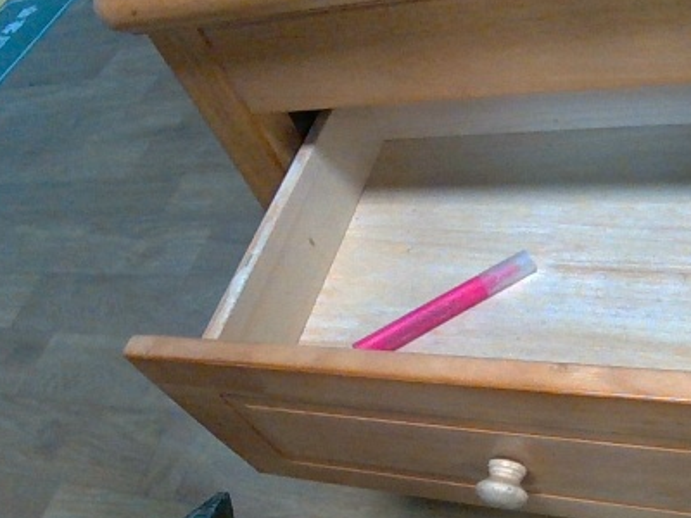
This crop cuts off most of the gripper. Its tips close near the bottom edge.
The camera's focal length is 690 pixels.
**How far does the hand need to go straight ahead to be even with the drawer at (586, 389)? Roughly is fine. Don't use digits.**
one hundred forty-one millimetres

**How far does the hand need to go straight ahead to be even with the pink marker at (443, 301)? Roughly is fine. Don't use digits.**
three hundred seven millimetres

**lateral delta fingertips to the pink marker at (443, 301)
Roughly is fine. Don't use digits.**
thirteen millimetres to the left

